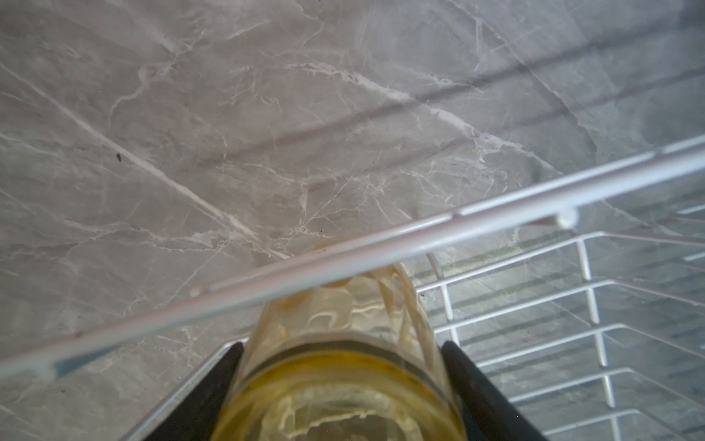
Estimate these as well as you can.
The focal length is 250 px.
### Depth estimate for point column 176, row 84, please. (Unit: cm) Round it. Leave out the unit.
16

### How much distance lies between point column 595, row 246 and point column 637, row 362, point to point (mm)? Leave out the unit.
84

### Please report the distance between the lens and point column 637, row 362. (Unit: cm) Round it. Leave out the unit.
17

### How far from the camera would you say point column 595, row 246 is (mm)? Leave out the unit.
165

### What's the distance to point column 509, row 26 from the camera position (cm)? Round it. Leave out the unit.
15

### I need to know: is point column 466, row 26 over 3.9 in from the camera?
yes

